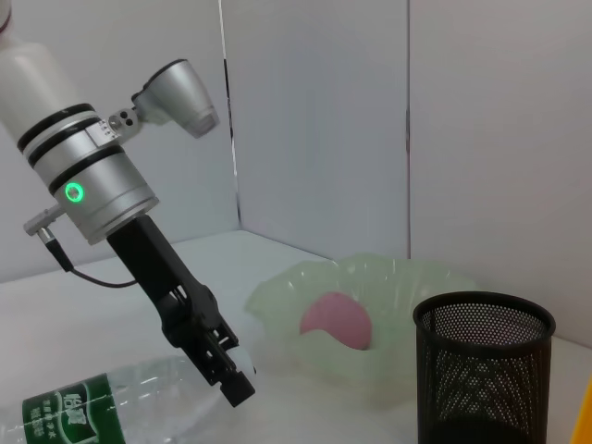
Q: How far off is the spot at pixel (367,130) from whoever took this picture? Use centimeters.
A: 66.8 centimeters
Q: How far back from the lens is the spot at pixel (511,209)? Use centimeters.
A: 53.9 centimeters
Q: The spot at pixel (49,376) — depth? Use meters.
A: 0.510 meters
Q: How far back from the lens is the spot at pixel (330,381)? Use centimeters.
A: 46.9 centimeters
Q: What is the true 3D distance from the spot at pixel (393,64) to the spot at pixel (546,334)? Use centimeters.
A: 37.6 centimeters
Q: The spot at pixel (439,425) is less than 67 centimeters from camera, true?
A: yes
